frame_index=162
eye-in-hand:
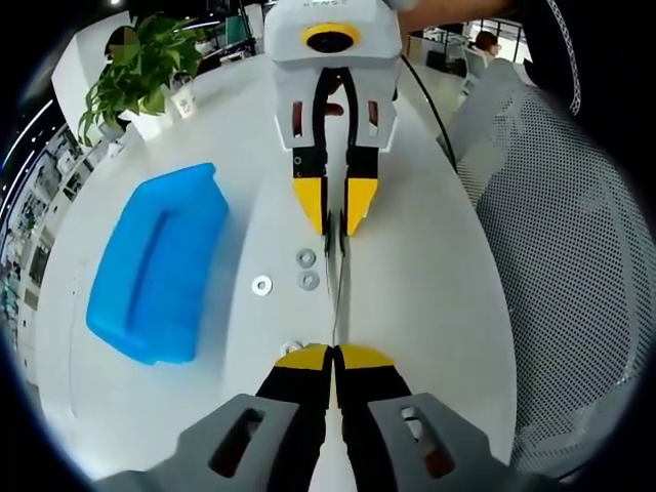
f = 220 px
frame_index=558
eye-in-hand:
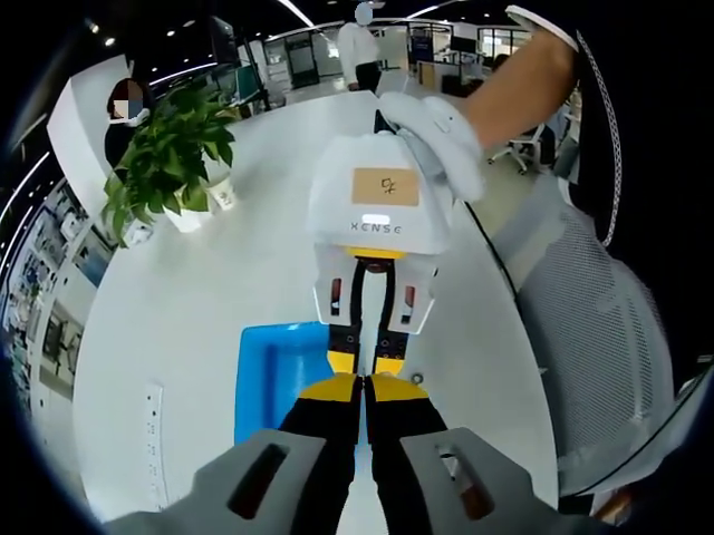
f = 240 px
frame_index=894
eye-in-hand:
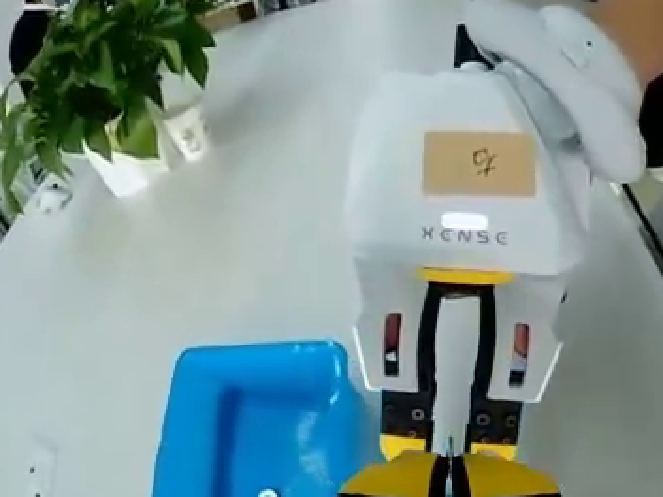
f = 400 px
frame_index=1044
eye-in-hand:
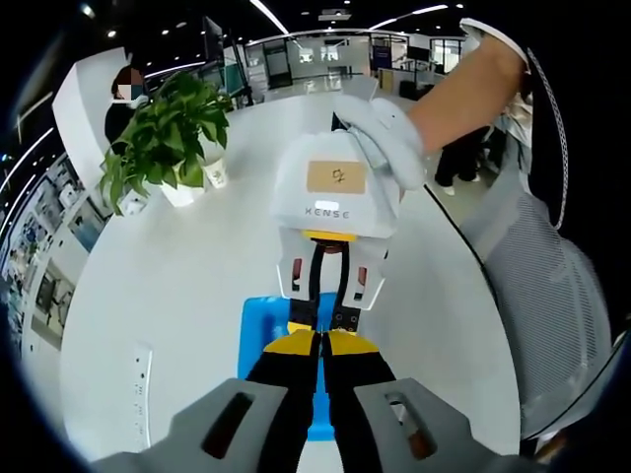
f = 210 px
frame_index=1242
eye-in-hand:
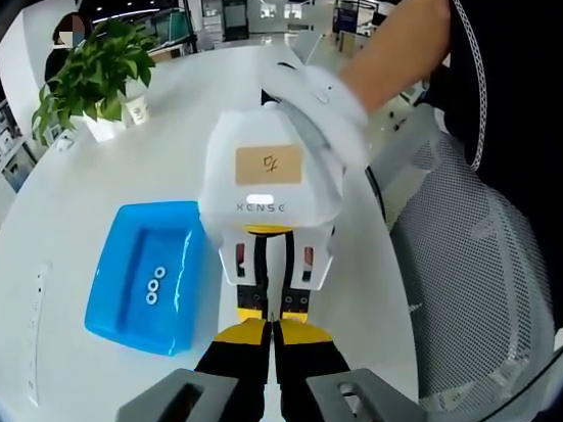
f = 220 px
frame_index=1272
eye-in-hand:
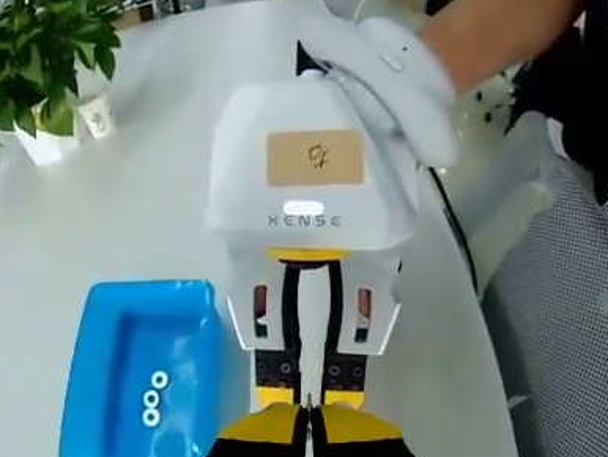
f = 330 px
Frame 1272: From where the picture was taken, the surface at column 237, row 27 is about 95.5 centimetres away.
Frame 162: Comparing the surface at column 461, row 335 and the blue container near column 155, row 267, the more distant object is the blue container near column 155, row 267.
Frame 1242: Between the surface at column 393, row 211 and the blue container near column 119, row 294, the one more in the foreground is the blue container near column 119, row 294.
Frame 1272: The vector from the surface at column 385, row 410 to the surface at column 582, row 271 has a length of 20.8 centimetres.
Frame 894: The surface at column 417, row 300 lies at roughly 15.6 centimetres from the camera.
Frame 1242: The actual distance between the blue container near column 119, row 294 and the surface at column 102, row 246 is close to 10.3 centimetres.
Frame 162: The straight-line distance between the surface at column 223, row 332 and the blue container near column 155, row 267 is 11.4 centimetres.
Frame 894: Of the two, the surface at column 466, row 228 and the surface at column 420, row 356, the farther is the surface at column 420, row 356.
